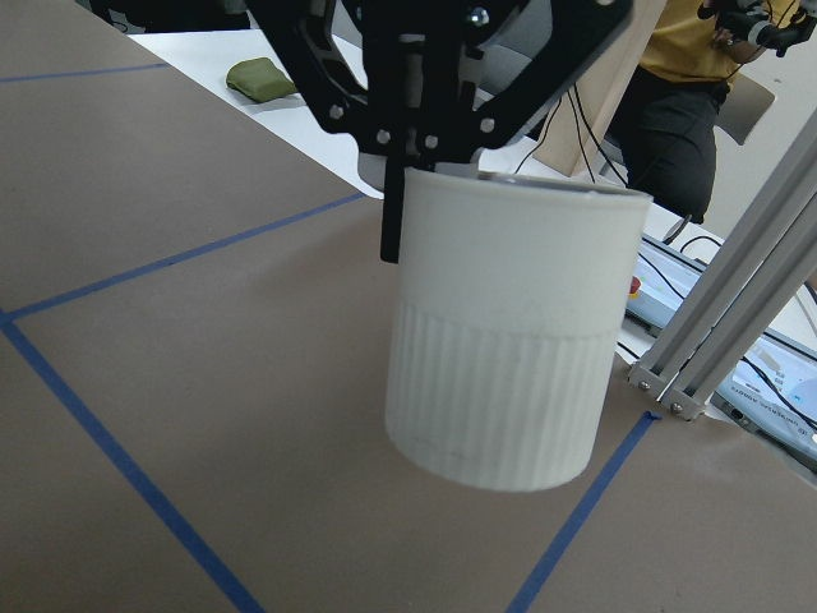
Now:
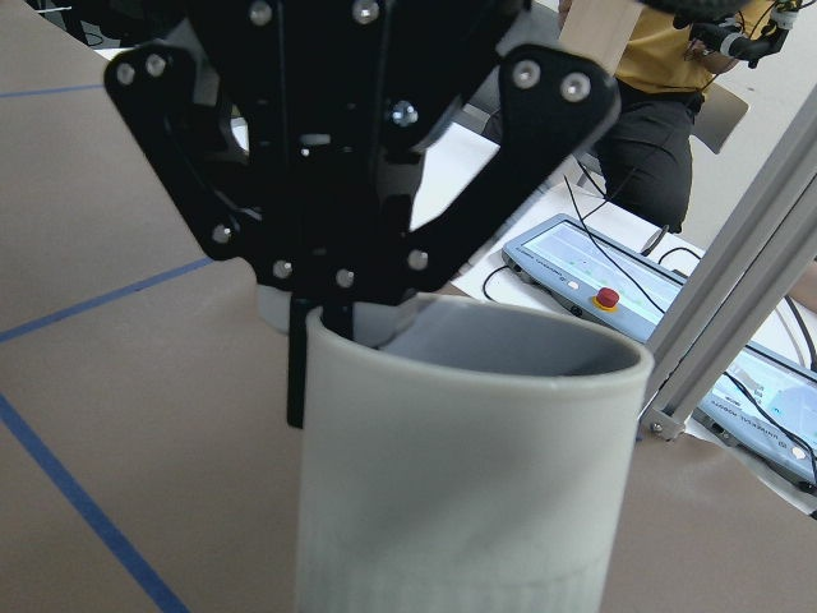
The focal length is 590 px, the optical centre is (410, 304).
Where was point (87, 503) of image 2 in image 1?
[126, 462]
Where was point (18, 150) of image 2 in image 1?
[54, 129]
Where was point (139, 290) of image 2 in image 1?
[172, 264]
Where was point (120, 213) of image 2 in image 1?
[153, 191]
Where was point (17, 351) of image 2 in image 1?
[58, 319]
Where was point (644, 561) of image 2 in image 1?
[662, 534]
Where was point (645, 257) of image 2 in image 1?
[667, 245]
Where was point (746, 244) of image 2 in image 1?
[771, 225]
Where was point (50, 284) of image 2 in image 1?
[87, 256]
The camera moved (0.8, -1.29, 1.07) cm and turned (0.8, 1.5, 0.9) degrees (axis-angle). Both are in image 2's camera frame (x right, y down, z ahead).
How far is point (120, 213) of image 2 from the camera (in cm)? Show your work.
Match in image 1: (153, 191)
Lens distortion: small
Without the rotation = (153, 191) rotated by (-0.8, -1.5, -0.9) degrees = (133, 202)
Disparity in x = 133 - 120 = 13 px
Pixels from centre = 133 - 410 = -277 px
Depth = (focal length · move right - pixels from centre · move ahead) / disparity = (590 · 0.8 - (-277) · 1.07) / 13 = (472 - (-296.39)) / 13 = 768.39 / 13 = 59.1 cm
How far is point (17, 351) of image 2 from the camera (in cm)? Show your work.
Match in image 1: (58, 319)
Lens distortion: small
Without the rotation = (58, 319) rotated by (-0.8, -1.5, -0.9) degrees = (37, 333)
Disparity in x = 37 - 17 = 20 px
Pixels from centre = 37 - 410 = -373 px
Depth = (focal length · move right - pixels from centre · move ahead) / disparity = (590 · 0.8 - (-373) · 1.07) / 20 = (472 - (-399.11)) / 20 = 871.11 / 20 = 43.6 cm
